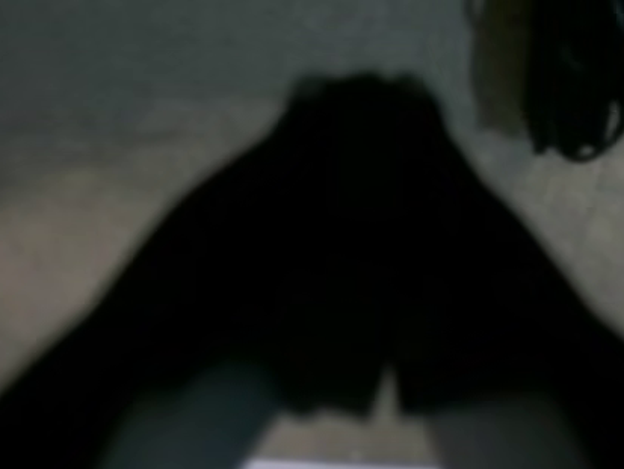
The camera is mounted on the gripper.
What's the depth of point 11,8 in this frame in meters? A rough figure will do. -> about 0.56 m
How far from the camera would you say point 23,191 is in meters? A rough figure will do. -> about 0.66 m
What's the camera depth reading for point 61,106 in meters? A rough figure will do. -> about 0.60 m
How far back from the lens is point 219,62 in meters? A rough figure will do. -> about 0.57 m
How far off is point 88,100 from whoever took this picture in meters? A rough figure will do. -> about 0.60 m
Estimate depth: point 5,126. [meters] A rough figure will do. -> about 0.62 m
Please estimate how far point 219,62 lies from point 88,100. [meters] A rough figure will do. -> about 0.11 m
